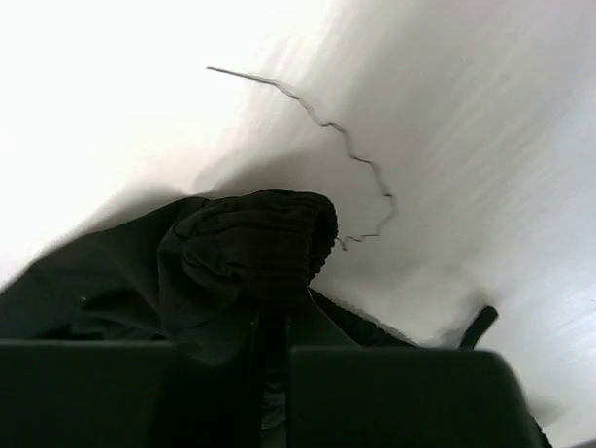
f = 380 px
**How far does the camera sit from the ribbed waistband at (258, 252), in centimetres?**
11.1 centimetres.

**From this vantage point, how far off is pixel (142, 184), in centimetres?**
12.6 centimetres.

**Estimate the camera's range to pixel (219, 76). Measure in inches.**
4.1 inches.

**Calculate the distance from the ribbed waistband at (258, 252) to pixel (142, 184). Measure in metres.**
0.048 metres.

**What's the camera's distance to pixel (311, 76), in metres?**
0.103 metres.

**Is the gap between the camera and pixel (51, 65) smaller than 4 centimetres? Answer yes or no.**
No.

